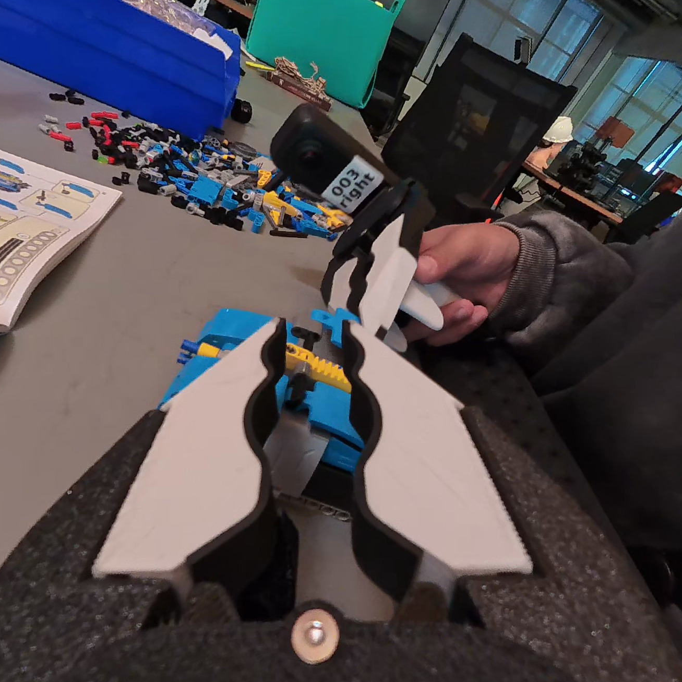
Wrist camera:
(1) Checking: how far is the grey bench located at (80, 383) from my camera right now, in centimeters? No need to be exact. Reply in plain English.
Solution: Roughly 20 centimetres from the viewpoint.
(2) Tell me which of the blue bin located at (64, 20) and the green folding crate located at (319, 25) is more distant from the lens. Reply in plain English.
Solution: The green folding crate, it's more distant.
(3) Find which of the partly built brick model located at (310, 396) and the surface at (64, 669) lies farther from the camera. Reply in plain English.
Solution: That would be the partly built brick model located at (310, 396).
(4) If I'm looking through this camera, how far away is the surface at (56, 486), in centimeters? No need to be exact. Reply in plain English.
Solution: That's 16 centimetres.
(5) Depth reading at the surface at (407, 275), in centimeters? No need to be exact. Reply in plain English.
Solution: That's 23 centimetres.
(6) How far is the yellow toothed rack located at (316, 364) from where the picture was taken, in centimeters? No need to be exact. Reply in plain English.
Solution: Roughly 18 centimetres from the viewpoint.
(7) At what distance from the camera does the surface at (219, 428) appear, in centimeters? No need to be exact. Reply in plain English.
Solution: 9 centimetres, roughly.
